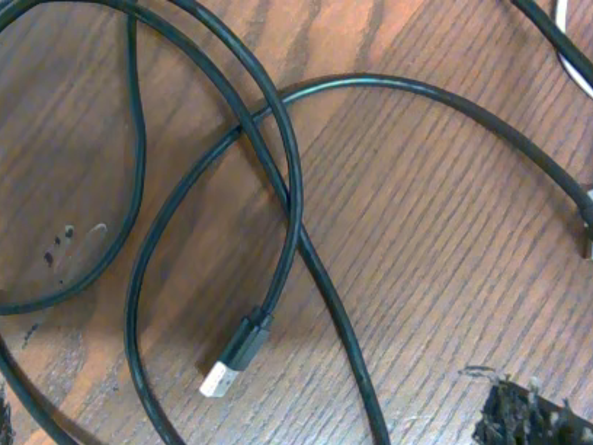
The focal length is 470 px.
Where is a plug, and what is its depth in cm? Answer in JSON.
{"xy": [250, 335], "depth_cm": 16.1}
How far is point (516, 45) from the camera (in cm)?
18.1
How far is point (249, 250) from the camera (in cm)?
17.6
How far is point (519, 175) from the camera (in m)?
0.175
